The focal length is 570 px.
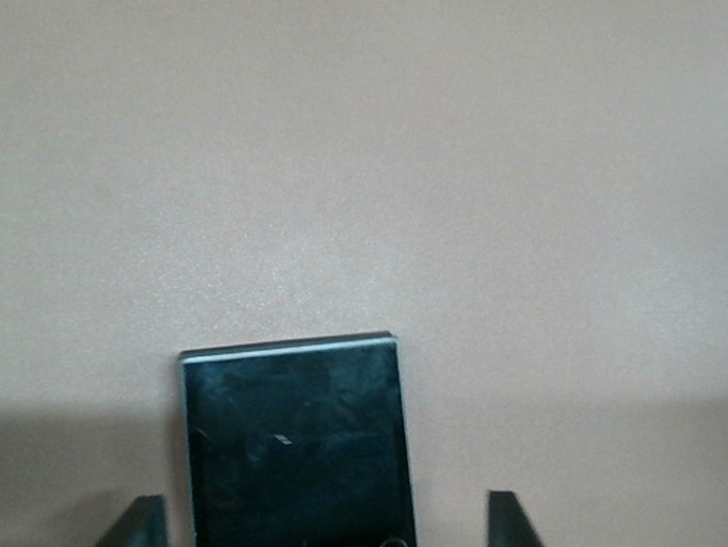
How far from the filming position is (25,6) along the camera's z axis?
187mm

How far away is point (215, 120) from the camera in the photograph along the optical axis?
0.659ft

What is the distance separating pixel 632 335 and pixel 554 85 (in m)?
0.12

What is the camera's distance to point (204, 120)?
0.20 meters

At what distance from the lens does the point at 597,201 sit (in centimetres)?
24.9

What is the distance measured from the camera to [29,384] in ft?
0.56

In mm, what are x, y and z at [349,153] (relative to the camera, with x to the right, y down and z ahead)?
(-5, -45, 215)

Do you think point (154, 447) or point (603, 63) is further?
point (603, 63)

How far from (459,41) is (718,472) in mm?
220

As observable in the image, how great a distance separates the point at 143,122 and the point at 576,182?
0.579 ft

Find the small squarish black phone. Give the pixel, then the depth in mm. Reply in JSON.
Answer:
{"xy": [297, 474], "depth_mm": 176}

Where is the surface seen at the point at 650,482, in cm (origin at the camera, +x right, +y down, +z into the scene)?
(12.1, 8.8, 23.4)

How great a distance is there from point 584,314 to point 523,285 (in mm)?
31

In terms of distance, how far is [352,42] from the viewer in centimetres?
22.3

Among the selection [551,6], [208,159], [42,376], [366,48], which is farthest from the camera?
[551,6]

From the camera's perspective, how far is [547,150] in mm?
244

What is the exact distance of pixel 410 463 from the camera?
0.20m
